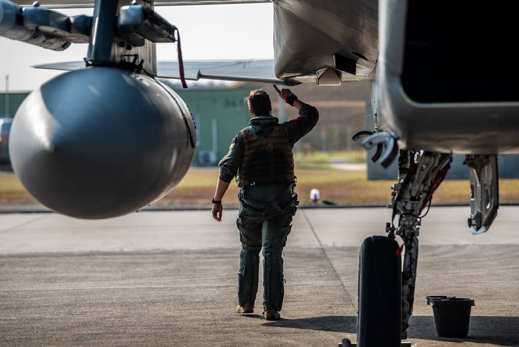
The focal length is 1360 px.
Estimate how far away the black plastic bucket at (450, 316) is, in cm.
928.9
